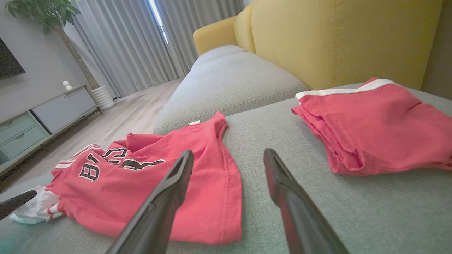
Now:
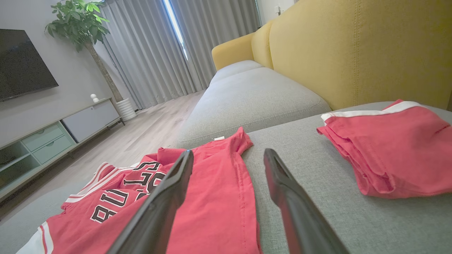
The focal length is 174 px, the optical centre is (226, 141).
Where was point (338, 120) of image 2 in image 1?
[312, 99]
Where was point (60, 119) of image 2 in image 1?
[30, 109]
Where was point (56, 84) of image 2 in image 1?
[23, 71]
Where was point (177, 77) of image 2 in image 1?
[157, 63]
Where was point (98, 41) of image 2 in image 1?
[68, 23]
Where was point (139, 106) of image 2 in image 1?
[118, 93]
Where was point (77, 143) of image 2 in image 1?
[51, 134]
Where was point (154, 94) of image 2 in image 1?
[133, 81]
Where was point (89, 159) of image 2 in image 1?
[65, 151]
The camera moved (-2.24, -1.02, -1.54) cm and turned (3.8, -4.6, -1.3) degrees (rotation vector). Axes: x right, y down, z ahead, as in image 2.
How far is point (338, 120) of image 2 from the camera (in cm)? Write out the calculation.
Same point in image 1: (312, 99)
Lens distortion: small
With the camera's turn undone = (312, 99) rotated by (-3.8, 4.6, 1.3) degrees = (330, 112)
Disparity in x = 330 - 338 = -8 px, too small to triangulate
Depth ≈ 25.4 cm
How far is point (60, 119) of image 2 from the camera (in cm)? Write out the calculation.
Same point in image 1: (30, 109)
Lens distortion: too large to triangulate
Depth ≈ 190.4 cm
